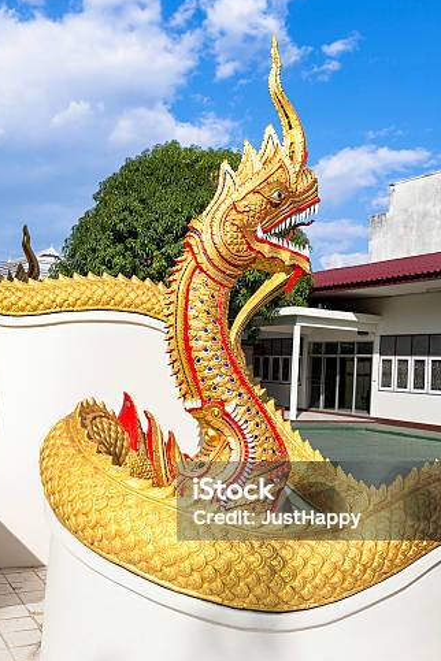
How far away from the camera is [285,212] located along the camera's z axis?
12.0 ft

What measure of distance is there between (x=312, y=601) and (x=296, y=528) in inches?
11.6

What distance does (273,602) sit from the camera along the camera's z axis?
2546mm

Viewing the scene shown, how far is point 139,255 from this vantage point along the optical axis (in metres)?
13.6

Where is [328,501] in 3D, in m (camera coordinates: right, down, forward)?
(0.58, 0.93, 3.49)

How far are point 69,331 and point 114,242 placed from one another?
9.09 m

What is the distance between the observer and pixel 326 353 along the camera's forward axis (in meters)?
20.8

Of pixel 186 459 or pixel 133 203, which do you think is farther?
pixel 133 203

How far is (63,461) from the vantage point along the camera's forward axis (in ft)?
10.3

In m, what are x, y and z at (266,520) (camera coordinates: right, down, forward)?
(0.19, 0.81, 2.74)

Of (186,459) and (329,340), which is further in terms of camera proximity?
(329,340)

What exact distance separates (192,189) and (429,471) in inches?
469

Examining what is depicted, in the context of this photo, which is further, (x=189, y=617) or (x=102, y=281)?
(x=102, y=281)

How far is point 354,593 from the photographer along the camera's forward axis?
2.66m

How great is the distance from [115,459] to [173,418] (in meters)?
1.45

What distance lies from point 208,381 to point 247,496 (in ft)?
2.17

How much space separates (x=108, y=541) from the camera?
8.87 ft

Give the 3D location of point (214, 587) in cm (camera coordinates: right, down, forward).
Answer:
(-2, 101, 253)

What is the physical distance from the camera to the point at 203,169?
582 inches

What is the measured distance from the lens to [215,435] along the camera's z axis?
3612 mm

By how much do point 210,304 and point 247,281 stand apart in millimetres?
10350

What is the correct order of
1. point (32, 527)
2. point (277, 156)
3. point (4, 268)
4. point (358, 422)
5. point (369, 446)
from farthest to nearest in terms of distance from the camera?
point (358, 422) → point (369, 446) → point (4, 268) → point (32, 527) → point (277, 156)

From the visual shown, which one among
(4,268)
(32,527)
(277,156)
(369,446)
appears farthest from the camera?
(369,446)
